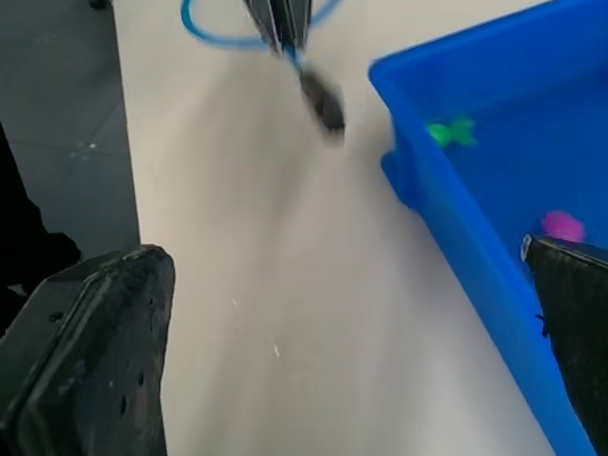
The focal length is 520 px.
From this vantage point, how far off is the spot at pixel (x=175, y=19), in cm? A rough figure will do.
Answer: Its depth is about 48cm.
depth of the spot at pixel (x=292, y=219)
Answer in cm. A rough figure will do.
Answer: Its depth is about 33cm.
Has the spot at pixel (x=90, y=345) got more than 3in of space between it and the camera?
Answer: nope
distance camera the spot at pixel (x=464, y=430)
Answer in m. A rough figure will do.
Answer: Around 0.24m.
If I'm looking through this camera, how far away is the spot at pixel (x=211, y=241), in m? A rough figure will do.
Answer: Close to 0.33m.
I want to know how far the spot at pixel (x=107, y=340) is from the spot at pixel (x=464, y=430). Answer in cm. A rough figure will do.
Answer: Somewhere around 22cm.
